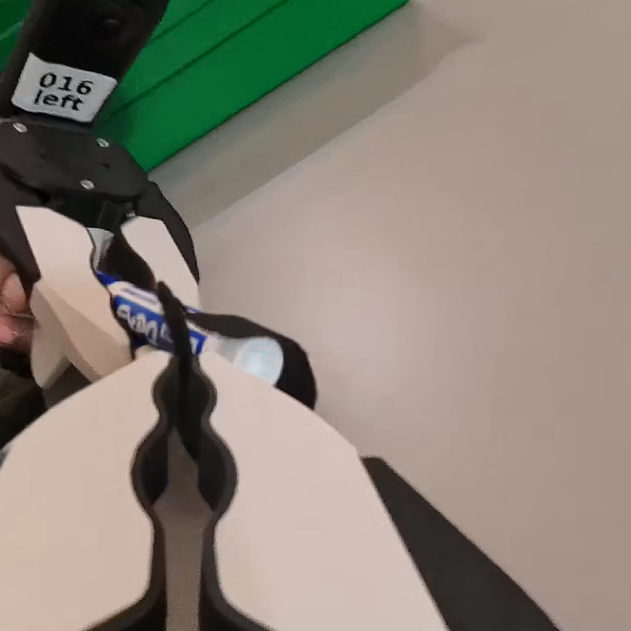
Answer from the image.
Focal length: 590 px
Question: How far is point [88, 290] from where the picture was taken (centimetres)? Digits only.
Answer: 21.1

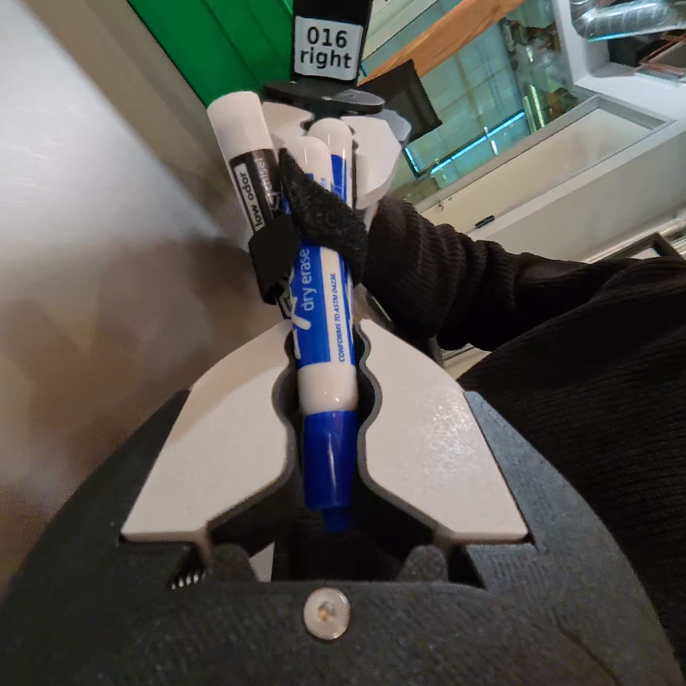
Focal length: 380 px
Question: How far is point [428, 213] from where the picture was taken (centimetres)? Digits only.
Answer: 397.6

